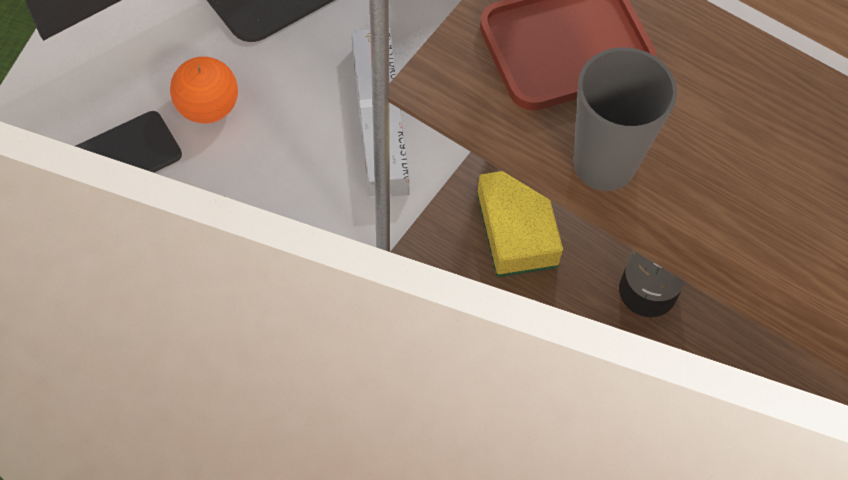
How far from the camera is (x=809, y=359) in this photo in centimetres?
121.1

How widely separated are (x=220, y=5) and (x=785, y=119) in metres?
0.69

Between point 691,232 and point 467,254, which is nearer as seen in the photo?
point 691,232

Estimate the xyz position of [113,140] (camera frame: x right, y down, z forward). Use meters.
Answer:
(-0.333, -0.107, 1.306)

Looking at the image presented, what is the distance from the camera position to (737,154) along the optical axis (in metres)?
0.96

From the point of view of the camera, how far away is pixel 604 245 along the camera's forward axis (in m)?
1.26

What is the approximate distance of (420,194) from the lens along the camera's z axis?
4.244 ft

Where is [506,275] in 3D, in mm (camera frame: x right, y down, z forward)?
(84, 36, 1243)

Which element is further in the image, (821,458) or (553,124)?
(553,124)

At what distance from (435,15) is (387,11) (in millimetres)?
531

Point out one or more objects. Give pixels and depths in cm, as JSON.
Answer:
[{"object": "cup", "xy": [624, 101], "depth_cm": 92.1}, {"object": "sponge", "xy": [518, 225], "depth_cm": 122.6}]

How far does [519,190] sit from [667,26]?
28.2 centimetres

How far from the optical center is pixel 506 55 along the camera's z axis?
1.00 m

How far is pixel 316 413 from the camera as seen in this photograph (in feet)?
3.04

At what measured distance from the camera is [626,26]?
3.320 feet

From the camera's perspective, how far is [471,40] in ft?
3.30

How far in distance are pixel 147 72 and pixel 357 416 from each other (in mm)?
616
